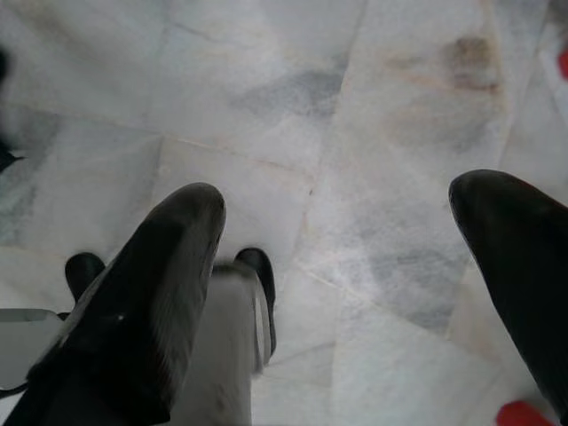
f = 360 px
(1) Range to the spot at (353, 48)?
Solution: 24.7 inches.
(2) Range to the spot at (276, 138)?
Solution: 24.9 inches.
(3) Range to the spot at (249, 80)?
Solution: 24.5 inches.
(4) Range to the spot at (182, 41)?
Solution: 24.1 inches.
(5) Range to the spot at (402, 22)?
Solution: 24.9 inches.
